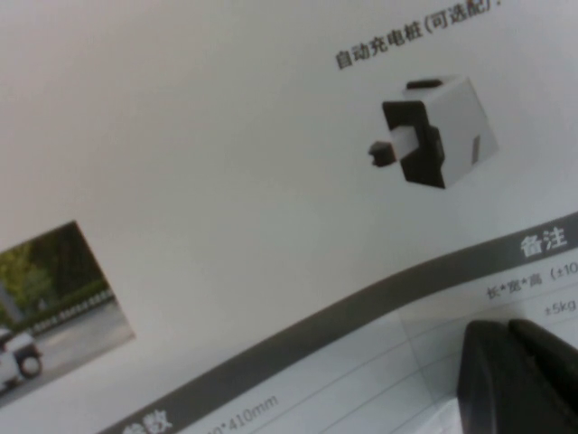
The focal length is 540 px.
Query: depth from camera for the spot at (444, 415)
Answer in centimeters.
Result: approx. 11.9 centimeters
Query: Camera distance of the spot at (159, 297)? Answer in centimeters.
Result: approx. 10.1 centimeters
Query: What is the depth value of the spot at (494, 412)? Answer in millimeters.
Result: approx. 83 millimeters
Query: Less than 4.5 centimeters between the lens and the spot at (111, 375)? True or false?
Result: false
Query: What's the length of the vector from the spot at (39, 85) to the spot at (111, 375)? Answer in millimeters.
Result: approx. 53 millimeters
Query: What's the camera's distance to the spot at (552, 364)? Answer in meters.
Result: approx. 0.092 meters
